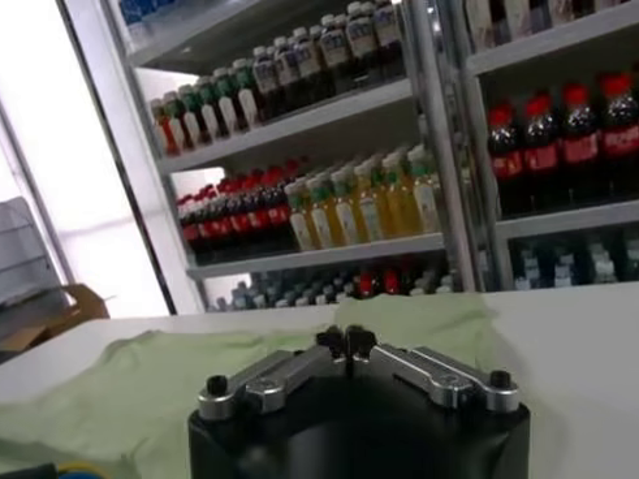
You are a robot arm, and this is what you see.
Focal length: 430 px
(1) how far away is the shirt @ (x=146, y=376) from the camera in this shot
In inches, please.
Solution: 20.1 in
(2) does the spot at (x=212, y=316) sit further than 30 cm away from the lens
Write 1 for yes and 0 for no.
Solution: 1
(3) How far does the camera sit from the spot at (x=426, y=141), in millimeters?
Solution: 856 mm
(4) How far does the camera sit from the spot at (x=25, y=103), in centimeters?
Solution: 255.9 cm
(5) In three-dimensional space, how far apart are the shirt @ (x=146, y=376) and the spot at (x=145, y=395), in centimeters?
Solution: 4.8 cm
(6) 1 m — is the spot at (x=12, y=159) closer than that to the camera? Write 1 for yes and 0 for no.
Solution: 0
